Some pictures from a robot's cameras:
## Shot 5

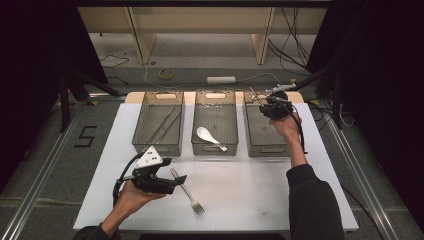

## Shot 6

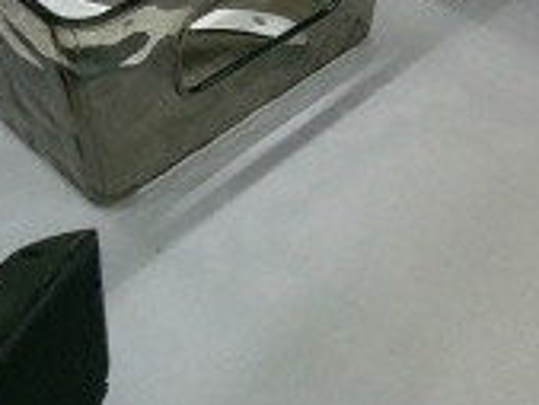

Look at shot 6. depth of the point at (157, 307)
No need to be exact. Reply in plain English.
Relative to the camera, the point at (157, 307) sits at a depth of 21cm.
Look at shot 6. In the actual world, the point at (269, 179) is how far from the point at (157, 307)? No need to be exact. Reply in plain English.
A straight line from the point at (269, 179) to the point at (157, 307) would be 6cm long.
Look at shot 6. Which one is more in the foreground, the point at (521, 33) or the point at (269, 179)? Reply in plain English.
Measured from the camera, the closer of the point at (521, 33) and the point at (269, 179) is the point at (269, 179).
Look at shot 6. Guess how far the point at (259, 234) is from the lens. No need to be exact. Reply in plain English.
The point at (259, 234) has a depth from the camera of 23cm.
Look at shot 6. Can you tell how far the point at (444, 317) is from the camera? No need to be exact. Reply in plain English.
From the lens, the point at (444, 317) is about 22cm away.
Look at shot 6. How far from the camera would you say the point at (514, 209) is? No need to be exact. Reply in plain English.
The point at (514, 209) is at a depth of 25cm.
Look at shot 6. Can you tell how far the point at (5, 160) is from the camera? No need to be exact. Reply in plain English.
From where the picture was taken, the point at (5, 160) is about 25cm away.
